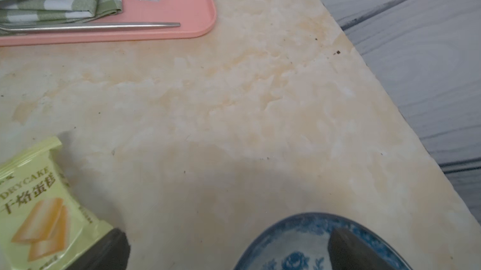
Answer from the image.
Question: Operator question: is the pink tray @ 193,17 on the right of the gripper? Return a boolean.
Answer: False

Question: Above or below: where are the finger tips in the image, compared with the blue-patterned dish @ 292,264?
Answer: Above

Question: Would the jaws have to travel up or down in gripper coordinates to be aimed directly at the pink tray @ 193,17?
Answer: up

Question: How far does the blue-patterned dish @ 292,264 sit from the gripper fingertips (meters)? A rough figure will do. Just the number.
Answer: 0.07

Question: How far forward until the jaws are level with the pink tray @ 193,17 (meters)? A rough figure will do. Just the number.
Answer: 0.20

